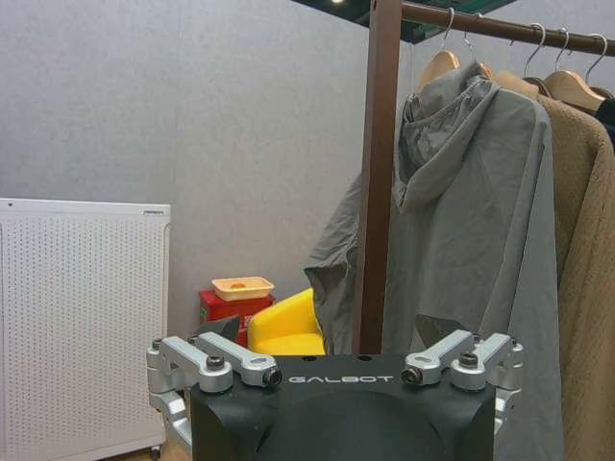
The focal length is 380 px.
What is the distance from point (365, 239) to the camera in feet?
1.82

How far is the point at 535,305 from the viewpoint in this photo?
14.39 inches

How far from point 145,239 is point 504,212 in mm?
1332

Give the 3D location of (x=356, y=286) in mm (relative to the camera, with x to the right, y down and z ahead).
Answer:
(73, 79, 587)

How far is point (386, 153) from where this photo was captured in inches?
21.64

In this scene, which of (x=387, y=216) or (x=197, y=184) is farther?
(x=197, y=184)

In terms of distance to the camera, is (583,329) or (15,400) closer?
(583,329)

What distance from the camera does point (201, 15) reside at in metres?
1.84

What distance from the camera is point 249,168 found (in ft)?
6.71

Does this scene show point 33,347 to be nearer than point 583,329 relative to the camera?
No

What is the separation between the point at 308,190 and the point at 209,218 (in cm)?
61.3

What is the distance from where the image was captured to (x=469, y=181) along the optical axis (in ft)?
1.52

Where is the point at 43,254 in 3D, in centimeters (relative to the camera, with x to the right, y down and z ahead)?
(-91.5, 6.2, 129.0)

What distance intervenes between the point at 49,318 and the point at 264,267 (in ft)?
3.50

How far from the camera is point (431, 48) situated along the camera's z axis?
238.5 cm

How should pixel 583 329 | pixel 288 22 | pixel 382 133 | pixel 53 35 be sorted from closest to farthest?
pixel 583 329 → pixel 382 133 → pixel 53 35 → pixel 288 22

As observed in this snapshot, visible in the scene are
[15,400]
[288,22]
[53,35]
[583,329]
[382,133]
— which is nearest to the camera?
[583,329]

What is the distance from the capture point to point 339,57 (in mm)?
2250

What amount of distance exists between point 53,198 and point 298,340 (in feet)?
4.20

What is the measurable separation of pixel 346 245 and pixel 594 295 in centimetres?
40.5

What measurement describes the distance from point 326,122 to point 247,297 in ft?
3.69

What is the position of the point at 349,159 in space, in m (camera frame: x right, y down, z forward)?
(0.248, -0.474, 2.359)

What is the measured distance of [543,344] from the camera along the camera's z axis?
0.36m
